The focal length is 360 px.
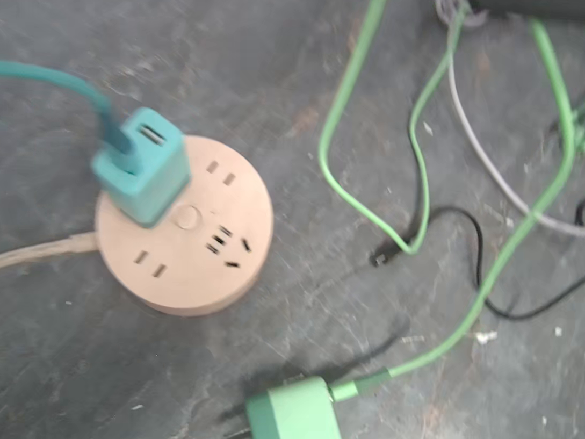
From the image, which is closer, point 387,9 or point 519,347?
point 519,347

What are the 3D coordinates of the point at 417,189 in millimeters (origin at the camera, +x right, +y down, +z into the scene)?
(90, -19, 275)

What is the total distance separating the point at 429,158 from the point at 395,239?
71 mm

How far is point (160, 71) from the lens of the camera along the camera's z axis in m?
0.273

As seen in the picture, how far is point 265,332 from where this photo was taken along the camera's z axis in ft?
0.722

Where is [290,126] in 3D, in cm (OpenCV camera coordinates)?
(-0.2, -6.3, 27.6)

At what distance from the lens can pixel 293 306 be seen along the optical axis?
0.751 ft

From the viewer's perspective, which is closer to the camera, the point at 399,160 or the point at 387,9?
the point at 399,160

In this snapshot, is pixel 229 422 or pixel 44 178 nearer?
pixel 229 422

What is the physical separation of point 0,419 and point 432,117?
0.343 metres

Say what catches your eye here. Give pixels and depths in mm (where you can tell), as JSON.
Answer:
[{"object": "black cable", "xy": [479, 246]}, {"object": "round pink socket", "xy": [200, 245], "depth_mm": 203}, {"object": "teal adapter", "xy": [144, 166], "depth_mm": 166}, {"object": "green plug", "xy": [294, 430], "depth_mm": 180}]

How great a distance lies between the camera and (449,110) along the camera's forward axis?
305mm

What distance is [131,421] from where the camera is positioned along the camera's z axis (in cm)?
19.0

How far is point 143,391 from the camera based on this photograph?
0.197 metres

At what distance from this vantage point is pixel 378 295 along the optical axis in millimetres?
241

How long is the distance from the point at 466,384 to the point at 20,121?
33.8 cm

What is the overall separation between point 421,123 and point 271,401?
22.4cm

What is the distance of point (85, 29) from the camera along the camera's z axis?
0.903ft
